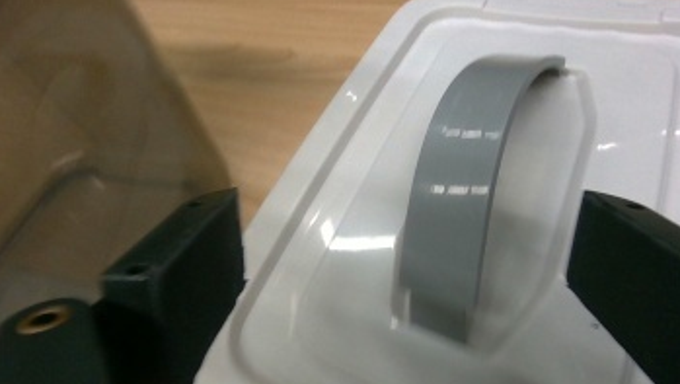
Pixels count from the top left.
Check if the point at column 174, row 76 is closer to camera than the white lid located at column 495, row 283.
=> no
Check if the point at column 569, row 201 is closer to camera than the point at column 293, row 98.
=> yes
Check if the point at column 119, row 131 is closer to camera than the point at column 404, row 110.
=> no
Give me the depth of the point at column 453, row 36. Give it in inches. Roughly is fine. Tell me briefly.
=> Looks like 9 inches.
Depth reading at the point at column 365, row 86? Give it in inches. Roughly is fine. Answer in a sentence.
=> The depth is 8 inches.
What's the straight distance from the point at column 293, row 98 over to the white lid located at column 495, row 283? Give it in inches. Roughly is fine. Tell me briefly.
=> 6 inches
